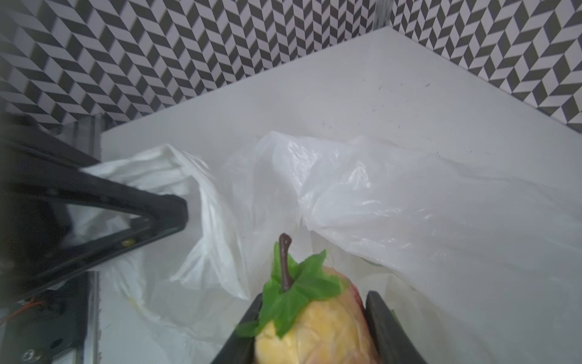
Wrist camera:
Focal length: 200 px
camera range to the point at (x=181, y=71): 43.2 centimetres
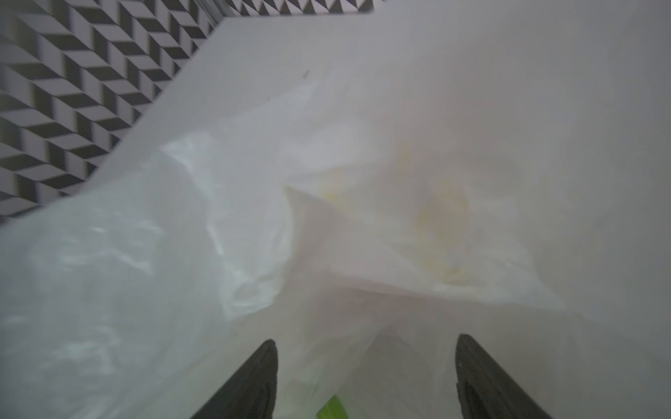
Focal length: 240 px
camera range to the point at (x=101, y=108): 36.9 centimetres
